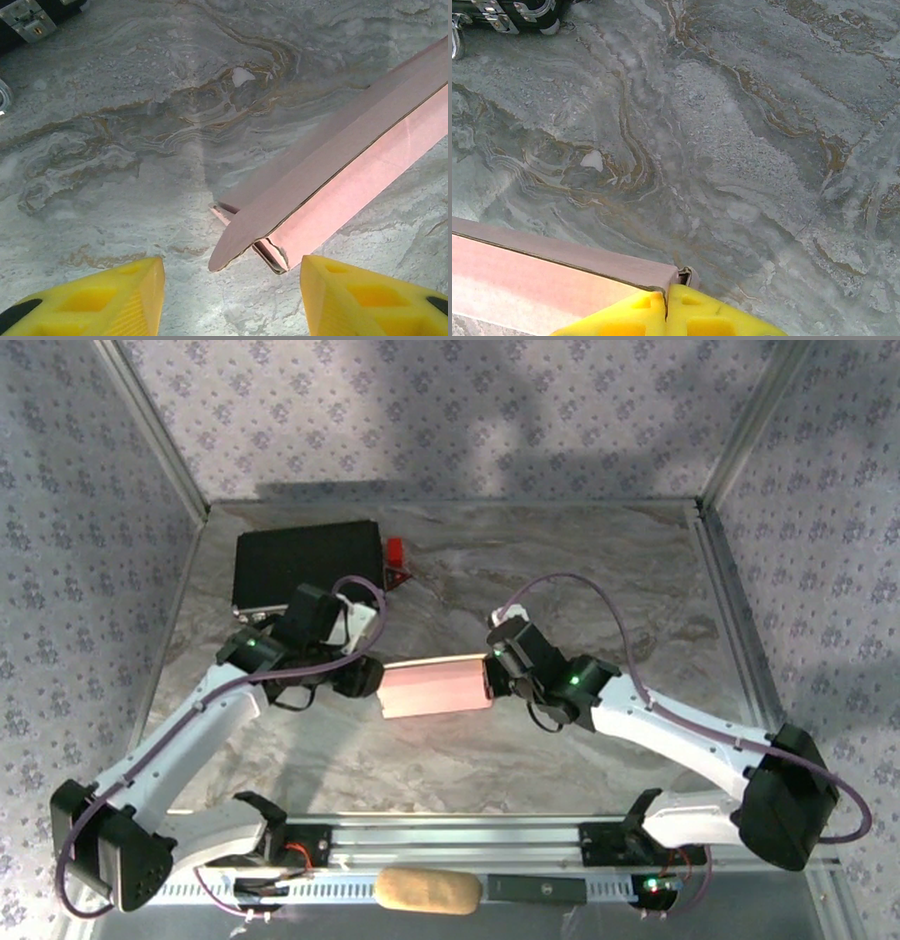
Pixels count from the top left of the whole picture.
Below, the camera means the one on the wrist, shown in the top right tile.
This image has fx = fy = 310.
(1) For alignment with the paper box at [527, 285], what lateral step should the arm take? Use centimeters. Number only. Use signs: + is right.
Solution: -5.0
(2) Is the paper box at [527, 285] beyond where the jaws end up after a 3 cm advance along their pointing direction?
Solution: No.
